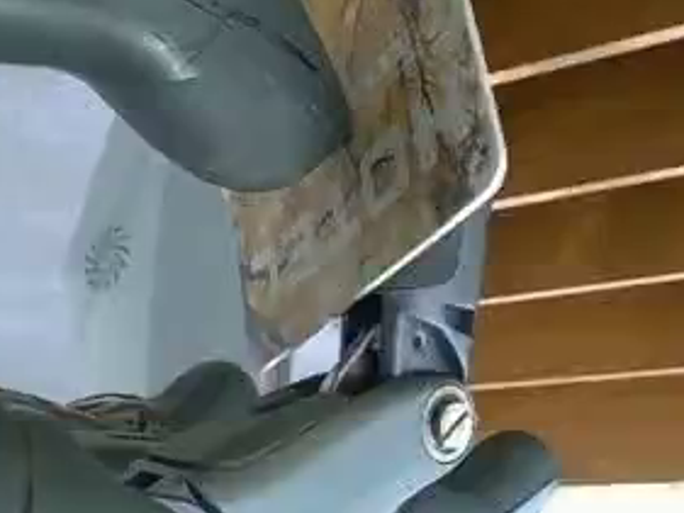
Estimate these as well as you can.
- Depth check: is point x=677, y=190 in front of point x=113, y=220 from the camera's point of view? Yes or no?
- Yes.
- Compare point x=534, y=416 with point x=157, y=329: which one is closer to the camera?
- Point x=534, y=416.
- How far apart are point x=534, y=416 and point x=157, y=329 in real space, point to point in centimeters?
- 107.0 cm.
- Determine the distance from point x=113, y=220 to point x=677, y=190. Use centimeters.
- 125.6 cm.
